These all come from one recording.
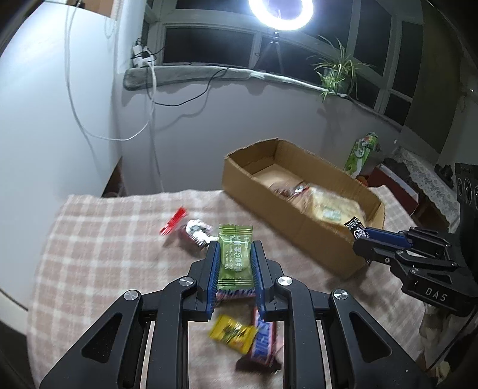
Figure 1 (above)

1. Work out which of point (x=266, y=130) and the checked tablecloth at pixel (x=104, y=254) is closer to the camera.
checked tablecloth at pixel (x=104, y=254)
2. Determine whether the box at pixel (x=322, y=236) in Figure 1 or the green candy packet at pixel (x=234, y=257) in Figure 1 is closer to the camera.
green candy packet
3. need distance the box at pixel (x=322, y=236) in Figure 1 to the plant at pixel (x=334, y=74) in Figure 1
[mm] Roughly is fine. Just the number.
679
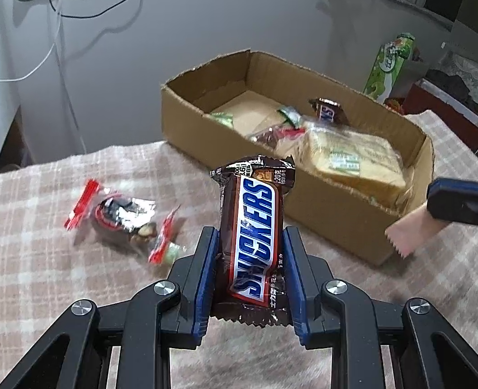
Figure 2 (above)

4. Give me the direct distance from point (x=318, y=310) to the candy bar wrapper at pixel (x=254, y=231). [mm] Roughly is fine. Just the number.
44
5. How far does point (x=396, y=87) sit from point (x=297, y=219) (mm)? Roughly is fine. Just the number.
852
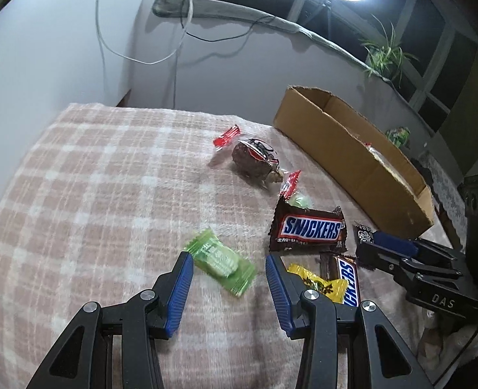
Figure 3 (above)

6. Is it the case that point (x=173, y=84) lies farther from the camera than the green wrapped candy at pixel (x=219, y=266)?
yep
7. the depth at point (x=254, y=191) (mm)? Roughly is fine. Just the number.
177
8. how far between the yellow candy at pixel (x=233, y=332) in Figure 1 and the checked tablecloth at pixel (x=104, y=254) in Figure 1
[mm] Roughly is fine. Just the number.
180
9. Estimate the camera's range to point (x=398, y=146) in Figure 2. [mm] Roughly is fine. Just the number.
293
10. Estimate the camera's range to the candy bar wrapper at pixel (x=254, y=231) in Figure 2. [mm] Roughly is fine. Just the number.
112
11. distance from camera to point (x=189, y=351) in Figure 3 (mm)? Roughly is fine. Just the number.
81
